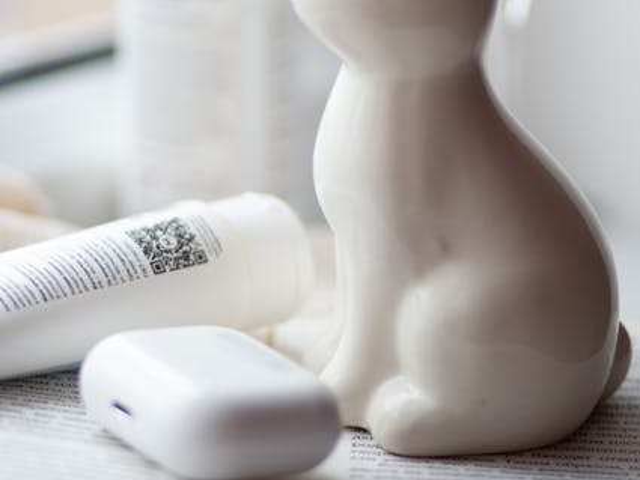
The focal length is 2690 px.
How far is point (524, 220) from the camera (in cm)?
53.1
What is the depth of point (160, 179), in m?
0.757
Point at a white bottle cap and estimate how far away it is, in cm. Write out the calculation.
Pixel: (270, 256)
Edges: (256, 193), (283, 319)
Span in the image = √((283 - 256)² + (319 - 193)²) = 129 px
Physical span ≈ 2.8 cm
Depth = focal length · physical span / span in the image = 2690 · 2.8 / 129 = 58.4 cm
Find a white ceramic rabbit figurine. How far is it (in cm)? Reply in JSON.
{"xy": [449, 152], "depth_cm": 52.8}
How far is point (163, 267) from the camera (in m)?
0.572
